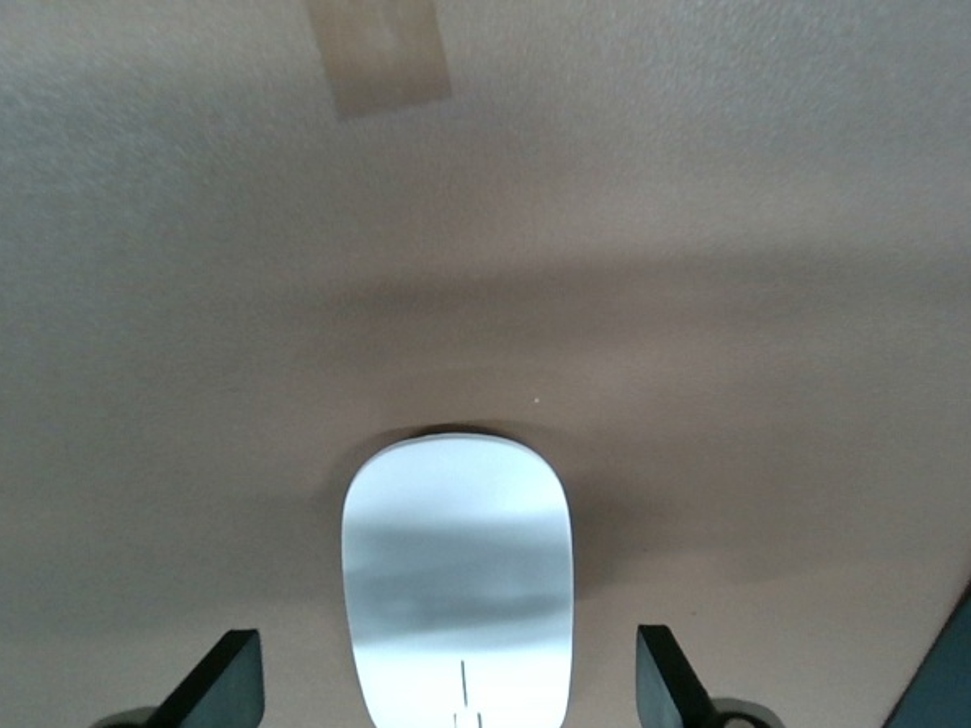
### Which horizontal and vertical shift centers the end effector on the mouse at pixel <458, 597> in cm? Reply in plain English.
0.2 cm right and 1.2 cm up to line up with the mouse at pixel <458, 597>.

